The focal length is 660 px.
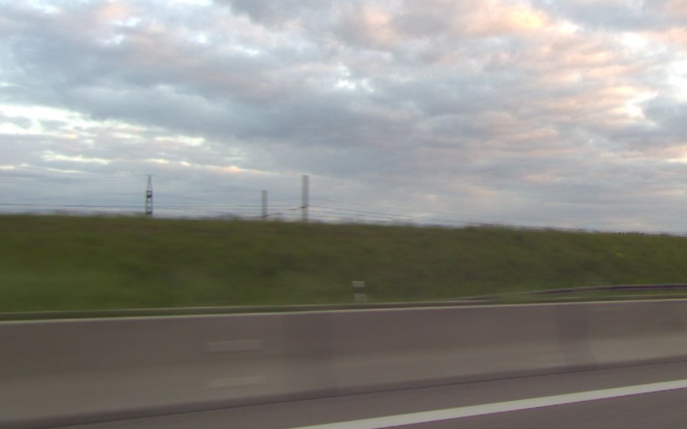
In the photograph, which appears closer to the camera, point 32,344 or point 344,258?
point 32,344

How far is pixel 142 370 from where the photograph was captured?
6174mm

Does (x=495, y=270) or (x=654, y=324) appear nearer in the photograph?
(x=654, y=324)

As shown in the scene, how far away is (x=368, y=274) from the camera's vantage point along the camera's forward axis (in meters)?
31.1

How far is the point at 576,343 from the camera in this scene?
8.01m

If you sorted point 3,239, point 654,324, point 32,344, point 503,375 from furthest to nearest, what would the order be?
point 3,239 → point 654,324 → point 503,375 → point 32,344

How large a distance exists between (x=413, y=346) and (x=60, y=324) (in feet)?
11.3

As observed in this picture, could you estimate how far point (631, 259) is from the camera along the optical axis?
39044 mm

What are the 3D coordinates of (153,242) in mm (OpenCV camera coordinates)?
(-7962, 1194, 29876)

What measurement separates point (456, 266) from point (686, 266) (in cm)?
1790

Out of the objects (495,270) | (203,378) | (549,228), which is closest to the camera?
(203,378)

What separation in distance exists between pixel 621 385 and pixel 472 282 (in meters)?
25.5

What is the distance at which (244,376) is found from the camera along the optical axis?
21.3 ft

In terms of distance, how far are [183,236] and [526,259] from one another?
59.1 ft

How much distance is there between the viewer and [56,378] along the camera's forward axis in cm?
593

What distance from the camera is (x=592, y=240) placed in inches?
1578

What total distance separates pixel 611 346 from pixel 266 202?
57.2 m

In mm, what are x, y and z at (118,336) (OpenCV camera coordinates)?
(-1941, 1046, 6142)

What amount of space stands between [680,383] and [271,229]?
2670cm

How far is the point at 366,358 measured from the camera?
6.93 meters

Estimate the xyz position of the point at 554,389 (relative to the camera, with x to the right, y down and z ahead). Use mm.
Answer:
(2398, 1922, 7155)

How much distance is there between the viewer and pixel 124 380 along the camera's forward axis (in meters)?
6.16

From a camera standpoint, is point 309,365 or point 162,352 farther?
point 309,365
